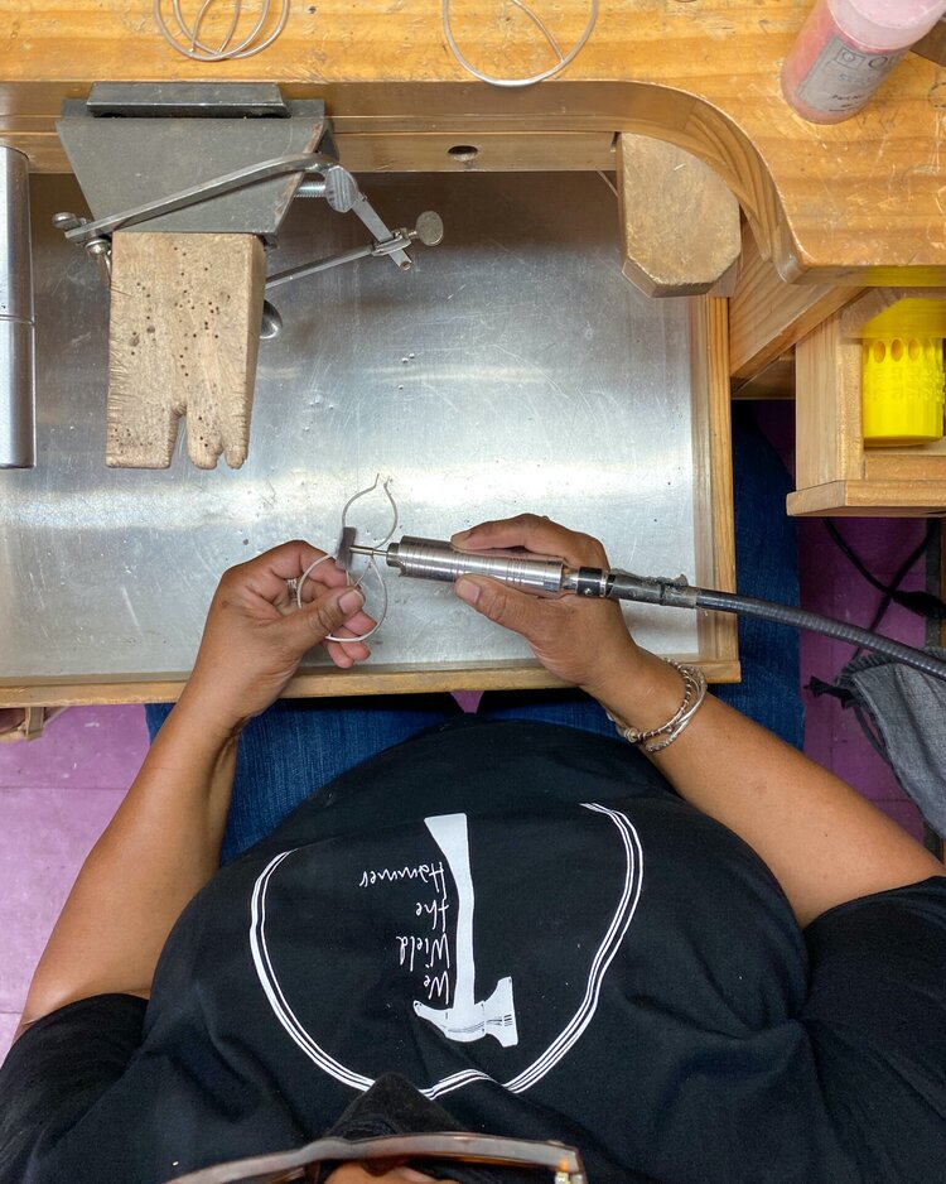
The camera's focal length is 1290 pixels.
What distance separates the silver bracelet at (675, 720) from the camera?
approx. 764 millimetres
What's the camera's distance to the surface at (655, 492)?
approx. 852 millimetres
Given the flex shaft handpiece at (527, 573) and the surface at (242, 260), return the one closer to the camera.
the surface at (242, 260)
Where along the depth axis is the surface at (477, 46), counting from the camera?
approx. 562 millimetres
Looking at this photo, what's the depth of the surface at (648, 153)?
approx. 597 millimetres
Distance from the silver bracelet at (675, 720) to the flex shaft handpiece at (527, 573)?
approx. 139 millimetres
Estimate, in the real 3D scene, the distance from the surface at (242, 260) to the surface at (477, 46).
approx. 138 millimetres
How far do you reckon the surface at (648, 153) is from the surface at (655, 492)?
approx. 292 millimetres
